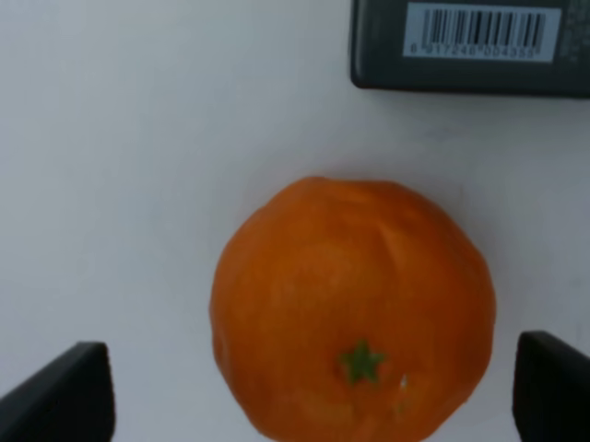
From the camera's view, is it untrue that the orange located at (350, 305) is not to the left of the dark grey bottle located at (461, 47)?
Answer: yes
If this photo were flipped top-to-bottom, would the dark grey bottle located at (461, 47) appear to the left or right of the orange located at (350, 305)?
Answer: right
